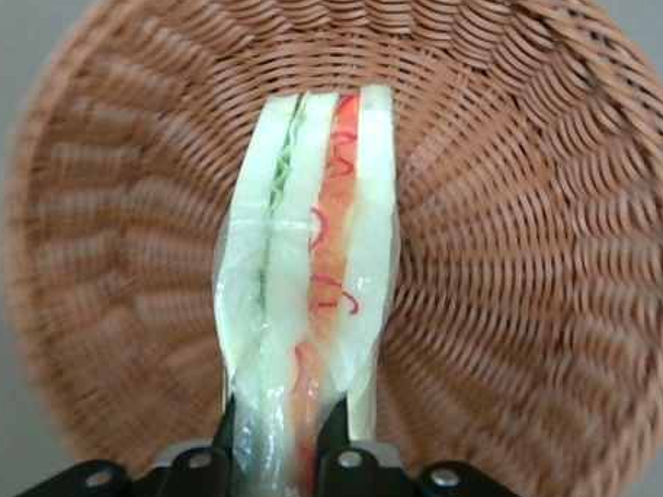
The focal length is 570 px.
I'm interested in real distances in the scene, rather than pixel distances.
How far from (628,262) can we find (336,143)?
13.7cm

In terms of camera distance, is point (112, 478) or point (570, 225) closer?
point (112, 478)

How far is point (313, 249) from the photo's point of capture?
0.15 m

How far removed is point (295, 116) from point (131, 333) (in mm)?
169

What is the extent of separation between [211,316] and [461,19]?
17.7 centimetres

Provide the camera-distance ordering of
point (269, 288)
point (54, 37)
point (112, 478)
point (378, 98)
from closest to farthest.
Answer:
1. point (112, 478)
2. point (269, 288)
3. point (378, 98)
4. point (54, 37)

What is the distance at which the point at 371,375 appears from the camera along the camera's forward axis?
148 mm

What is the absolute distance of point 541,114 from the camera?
0.24m

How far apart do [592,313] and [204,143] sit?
19.4cm

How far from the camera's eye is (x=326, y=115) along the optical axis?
0.17 meters

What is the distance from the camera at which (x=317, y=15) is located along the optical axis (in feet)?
0.80

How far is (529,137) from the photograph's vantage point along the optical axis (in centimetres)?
24.9

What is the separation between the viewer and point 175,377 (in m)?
0.29

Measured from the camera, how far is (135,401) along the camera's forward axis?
28.3 cm

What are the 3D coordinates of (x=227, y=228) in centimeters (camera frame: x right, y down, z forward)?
(-2.9, -0.6, 15.9)

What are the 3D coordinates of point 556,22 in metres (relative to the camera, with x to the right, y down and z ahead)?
(0.079, -0.080, 0.196)

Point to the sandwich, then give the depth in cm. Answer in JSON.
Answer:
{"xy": [308, 272], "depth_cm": 15.0}

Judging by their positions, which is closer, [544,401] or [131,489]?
[131,489]
